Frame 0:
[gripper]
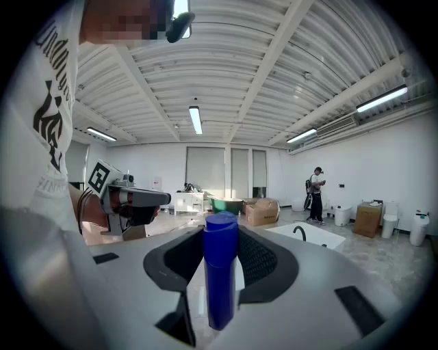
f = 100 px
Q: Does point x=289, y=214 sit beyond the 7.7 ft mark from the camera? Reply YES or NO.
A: YES.
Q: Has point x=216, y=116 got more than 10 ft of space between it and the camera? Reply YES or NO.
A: NO.
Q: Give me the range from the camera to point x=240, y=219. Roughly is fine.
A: 10 ft.
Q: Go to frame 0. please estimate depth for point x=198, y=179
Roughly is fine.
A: 13 ft.
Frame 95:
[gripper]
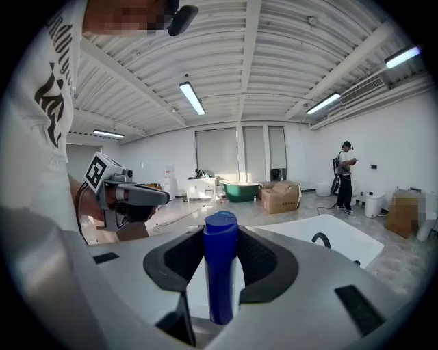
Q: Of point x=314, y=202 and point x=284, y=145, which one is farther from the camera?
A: Point x=284, y=145.
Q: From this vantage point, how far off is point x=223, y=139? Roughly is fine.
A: 12 ft.
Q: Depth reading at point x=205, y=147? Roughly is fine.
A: 12 ft.
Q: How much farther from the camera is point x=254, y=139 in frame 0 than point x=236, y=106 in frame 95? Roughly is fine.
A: 4 ft.
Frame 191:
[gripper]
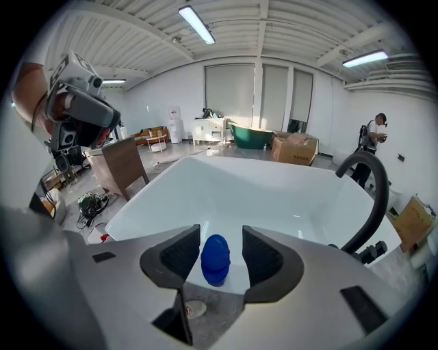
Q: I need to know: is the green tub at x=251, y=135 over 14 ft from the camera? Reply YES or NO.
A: NO.
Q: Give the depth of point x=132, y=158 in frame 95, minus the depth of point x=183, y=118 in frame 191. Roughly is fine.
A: 2 ft.
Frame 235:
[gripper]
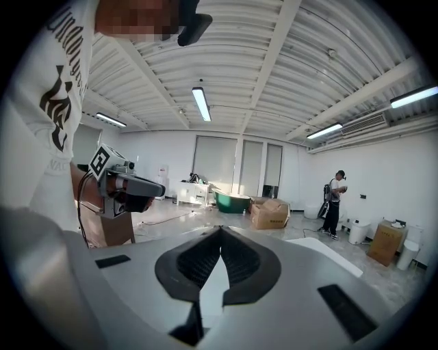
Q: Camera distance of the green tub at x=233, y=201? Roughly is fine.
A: 10 ft.
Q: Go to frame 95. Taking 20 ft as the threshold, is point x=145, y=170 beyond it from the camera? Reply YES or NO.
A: NO.
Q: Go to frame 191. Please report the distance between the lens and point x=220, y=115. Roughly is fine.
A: 10 ft.
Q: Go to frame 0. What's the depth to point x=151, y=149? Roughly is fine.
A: 12 ft.
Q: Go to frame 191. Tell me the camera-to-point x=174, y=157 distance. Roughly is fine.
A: 8 ft.
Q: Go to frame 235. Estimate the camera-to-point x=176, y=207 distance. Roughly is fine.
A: 10 ft.
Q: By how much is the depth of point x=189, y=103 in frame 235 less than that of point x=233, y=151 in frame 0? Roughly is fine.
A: 6 ft.
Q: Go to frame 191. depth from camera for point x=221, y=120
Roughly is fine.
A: 9 ft.
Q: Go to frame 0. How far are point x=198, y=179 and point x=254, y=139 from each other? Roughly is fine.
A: 9 ft.
